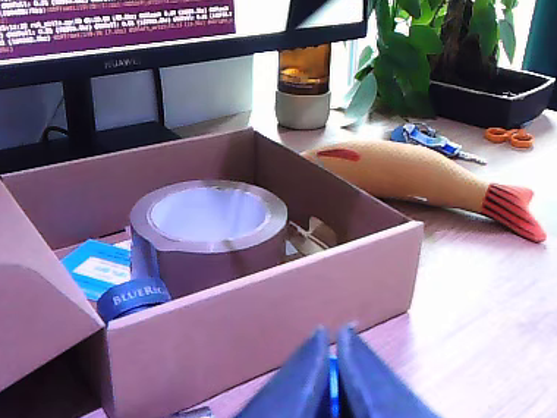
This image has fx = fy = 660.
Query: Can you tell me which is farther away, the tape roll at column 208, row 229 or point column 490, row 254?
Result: Point column 490, row 254 is farther.
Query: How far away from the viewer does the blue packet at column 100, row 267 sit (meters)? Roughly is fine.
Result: I'd estimate 0.48 m.
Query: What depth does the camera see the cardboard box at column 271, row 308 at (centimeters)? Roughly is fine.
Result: Somewhere near 36 cm.
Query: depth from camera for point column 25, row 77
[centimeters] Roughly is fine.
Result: Somewhere near 50 cm.
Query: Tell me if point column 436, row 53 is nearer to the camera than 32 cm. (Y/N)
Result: N
